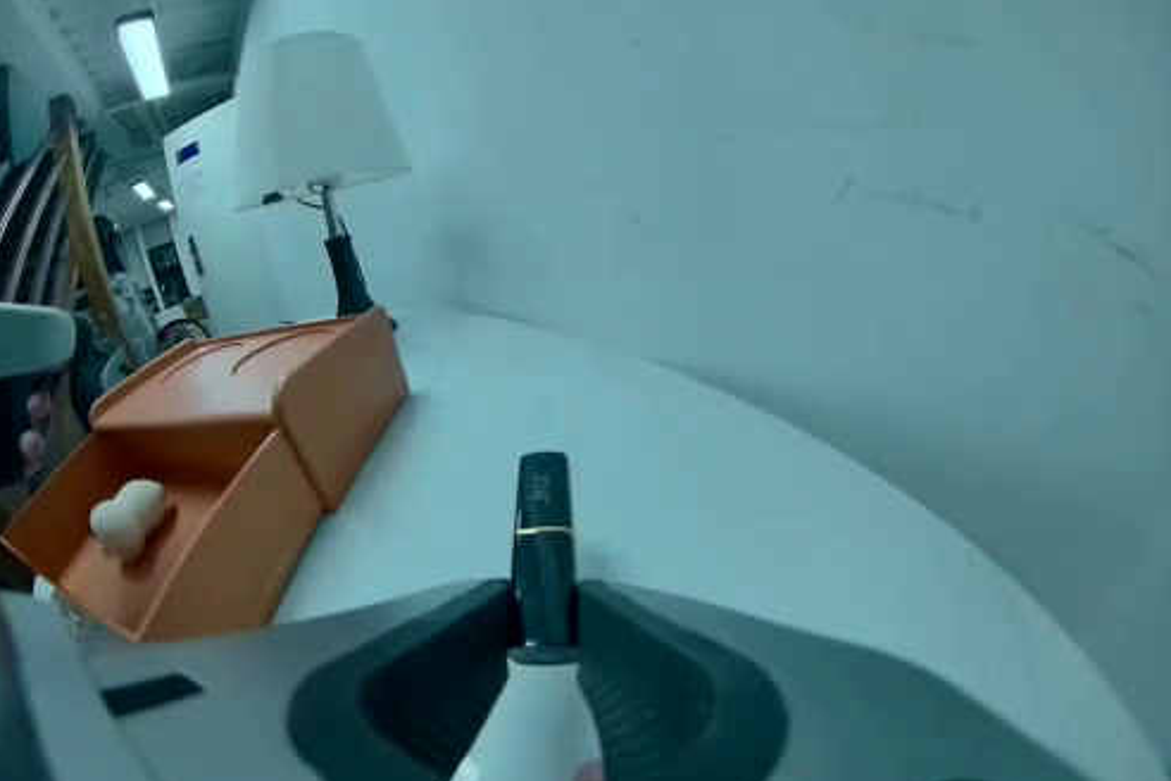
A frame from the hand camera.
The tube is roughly 20 mm across.
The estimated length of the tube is 71 mm.
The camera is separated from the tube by 115 mm.
